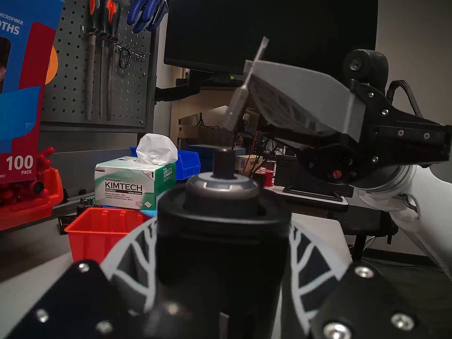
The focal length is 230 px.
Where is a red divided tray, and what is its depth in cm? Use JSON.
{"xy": [95, 224], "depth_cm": 39.0}
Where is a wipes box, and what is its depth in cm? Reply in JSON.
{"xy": [130, 184], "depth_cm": 39.5}
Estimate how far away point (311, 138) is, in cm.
15.0
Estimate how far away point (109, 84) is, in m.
0.562
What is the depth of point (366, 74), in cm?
16.6
